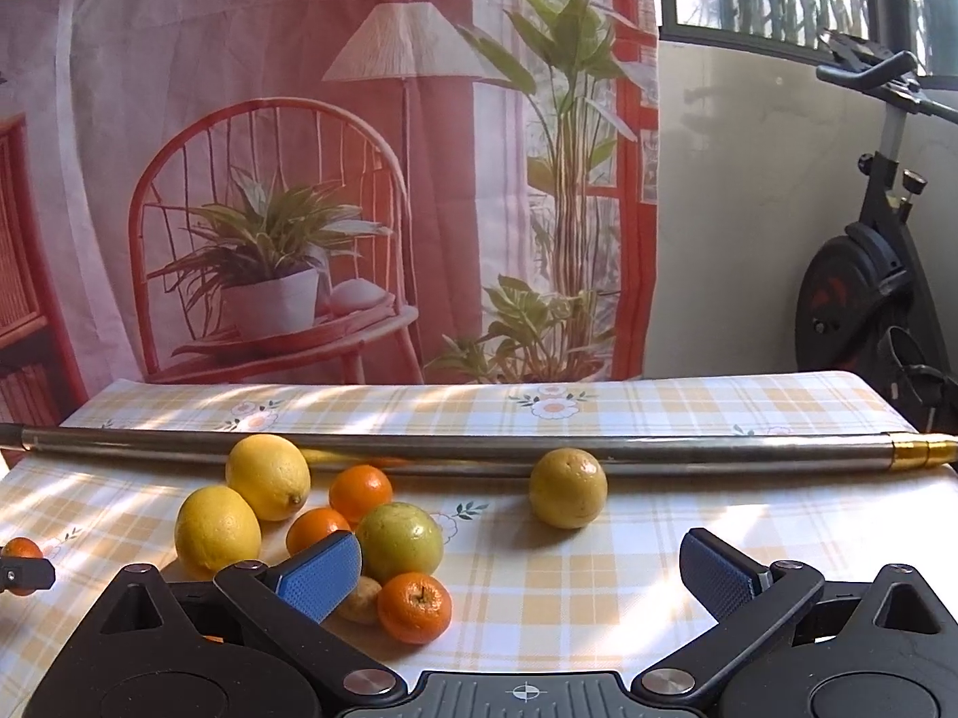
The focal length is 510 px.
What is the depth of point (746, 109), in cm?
107.7
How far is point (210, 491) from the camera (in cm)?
25.4
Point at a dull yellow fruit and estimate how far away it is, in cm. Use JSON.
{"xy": [568, 486], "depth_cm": 28.4}
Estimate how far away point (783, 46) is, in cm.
102.8
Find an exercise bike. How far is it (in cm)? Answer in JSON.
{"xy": [866, 311], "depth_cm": 86.5}
